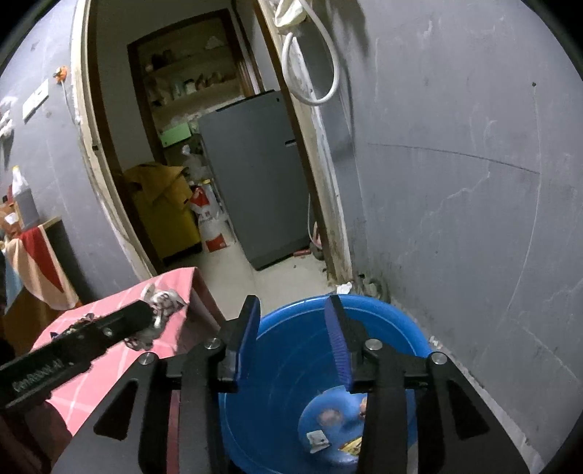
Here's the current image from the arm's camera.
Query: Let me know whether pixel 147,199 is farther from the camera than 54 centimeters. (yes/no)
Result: yes
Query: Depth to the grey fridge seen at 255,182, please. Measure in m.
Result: 1.022 meters
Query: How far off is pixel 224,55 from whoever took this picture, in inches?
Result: 53.4 inches
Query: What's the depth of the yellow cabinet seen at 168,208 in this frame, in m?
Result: 1.436 meters
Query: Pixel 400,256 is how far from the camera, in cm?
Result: 66.9 centimeters
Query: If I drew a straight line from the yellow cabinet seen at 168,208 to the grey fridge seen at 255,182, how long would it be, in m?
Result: 0.827 meters
